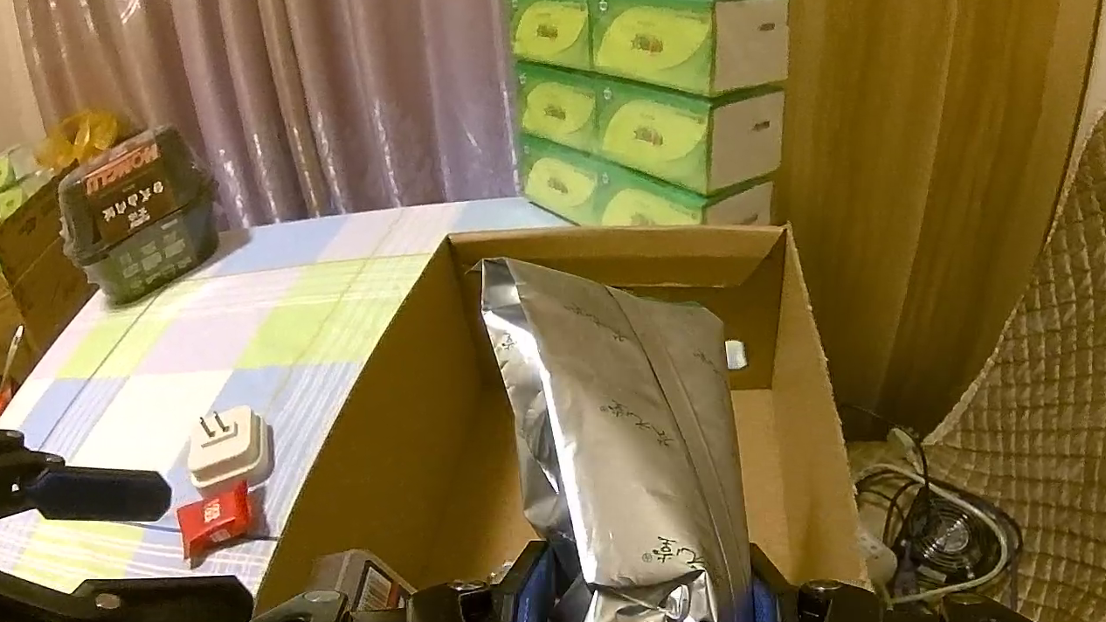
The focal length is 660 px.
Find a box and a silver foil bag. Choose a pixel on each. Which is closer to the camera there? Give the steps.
Box: at (583, 189), depth ≈ 59.7 cm
Silver foil bag: at (611, 377), depth ≈ 12.0 cm
Compare the depths: 12.0 < 59.7
Closer to the camera: silver foil bag
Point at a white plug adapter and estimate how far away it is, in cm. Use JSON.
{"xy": [229, 445], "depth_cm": 39.7}
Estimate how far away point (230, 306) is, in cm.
58.0
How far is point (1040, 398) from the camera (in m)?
0.660
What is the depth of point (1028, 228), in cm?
72.7
